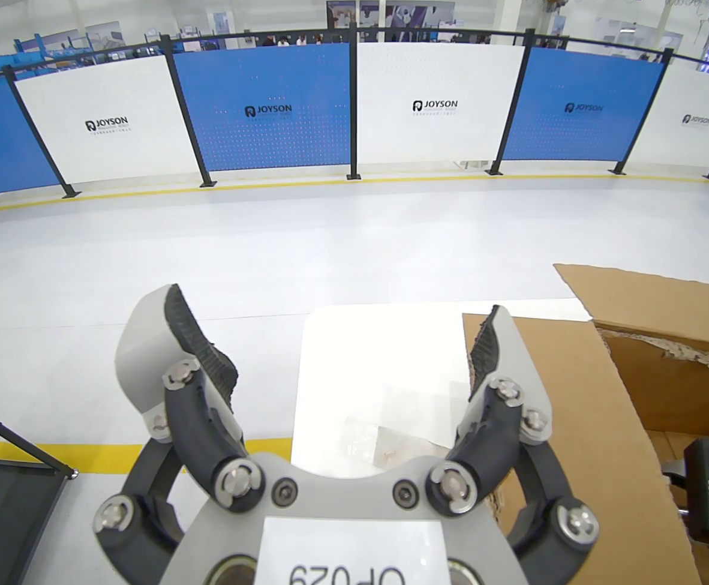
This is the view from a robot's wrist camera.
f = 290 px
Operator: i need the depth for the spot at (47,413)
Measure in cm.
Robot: 98.5 cm or so.
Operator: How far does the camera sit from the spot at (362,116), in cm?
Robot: 251.6 cm, roughly.
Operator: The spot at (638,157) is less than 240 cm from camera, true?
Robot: No
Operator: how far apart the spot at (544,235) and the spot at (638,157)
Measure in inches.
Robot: About 90.5 in.
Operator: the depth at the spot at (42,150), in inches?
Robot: It's about 90.5 in away.
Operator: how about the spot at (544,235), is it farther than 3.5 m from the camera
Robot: No
